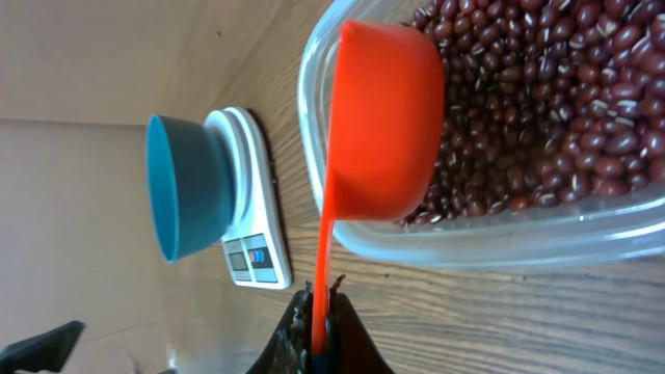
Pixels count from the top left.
Camera-to-pixel (207, 69) range?
[A] 0.537 m
[B] 0.056 m
[C] 0.253 m
[D] 0.119 m
A
I'd like the distance from the camera to pixel (17, 245).
[A] 0.869 m
[B] 1.529 m
A
Which is the more distant of pixel (451, 266) and pixel (106, 192)?
[A] pixel (451, 266)
[B] pixel (106, 192)
B
Which lies at the greater depth: pixel (49, 51) or pixel (422, 337)?
[A] pixel (49, 51)
[B] pixel (422, 337)
A
